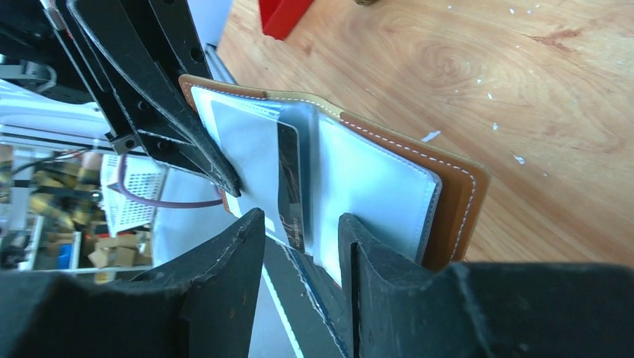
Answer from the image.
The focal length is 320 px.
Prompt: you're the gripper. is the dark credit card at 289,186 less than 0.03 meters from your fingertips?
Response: yes

